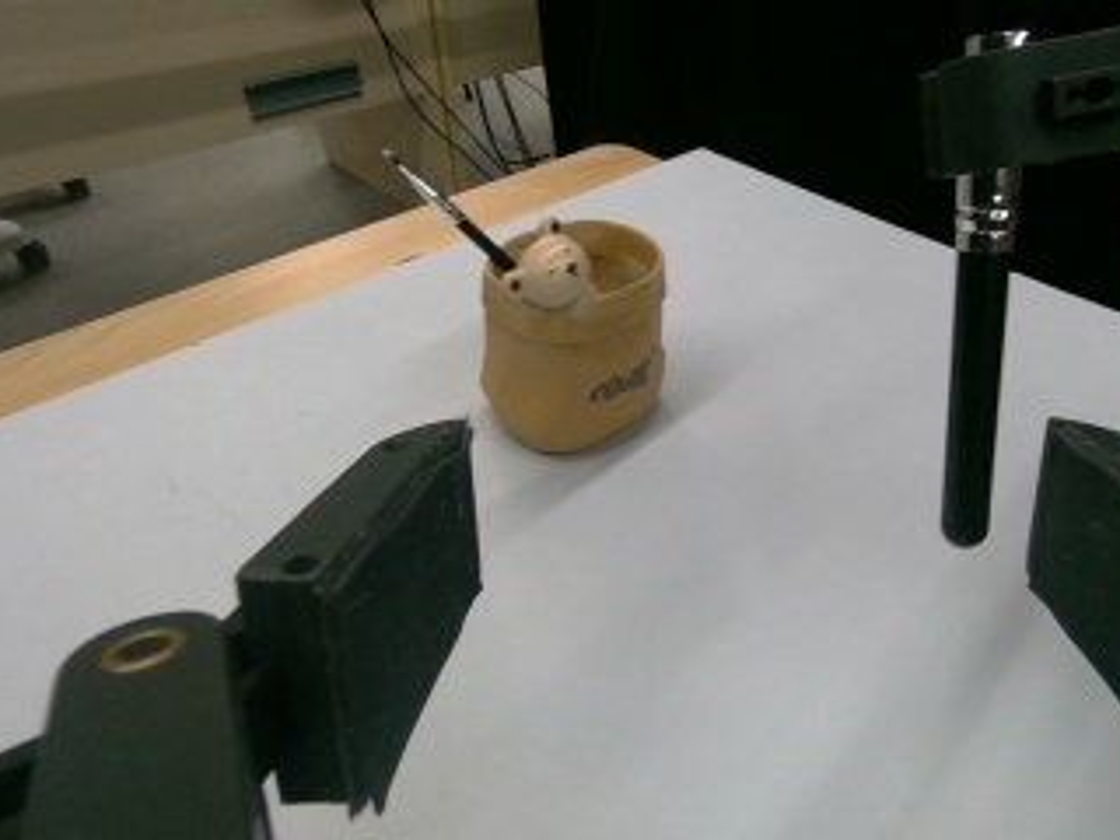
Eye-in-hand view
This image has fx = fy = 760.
(1) How wide do my fingers need to spread to hold the small cream figurine near column 547, row 278?
(1) 3.0 cm
(2) 1.5 cm
Solution: (1)
(2) Give the depth of the small cream figurine near column 547, row 278 relative to the camera.
(1) 17.6 cm
(2) 69.1 cm
(3) 27.8 cm
(4) 43.8 cm
Solution: (3)
(3) Now find how far the tan pot near column 575, row 369 is from the small cream figurine near column 547, row 278.
(1) 1.8 cm
(2) 7.5 cm
(3) 2.9 cm
(4) 4.7 cm
Solution: (4)
(4) Give me the depth of the tan pot near column 575, row 369.
(1) 11.1 cm
(2) 31.2 cm
(3) 18.6 cm
Solution: (2)
